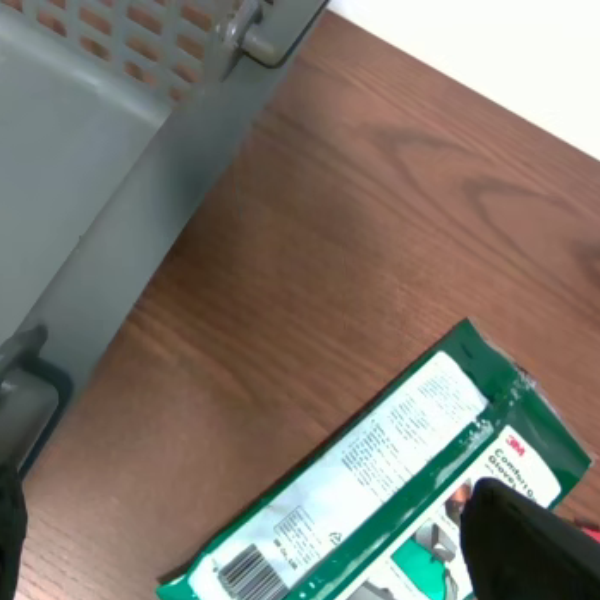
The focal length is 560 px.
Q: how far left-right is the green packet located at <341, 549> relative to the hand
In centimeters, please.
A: Approximately 6.7cm right.
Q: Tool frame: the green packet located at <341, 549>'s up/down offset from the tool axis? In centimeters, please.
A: That's 22.3cm down, gripper frame.
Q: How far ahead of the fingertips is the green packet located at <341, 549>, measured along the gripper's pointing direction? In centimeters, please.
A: Approximately 18.2cm.
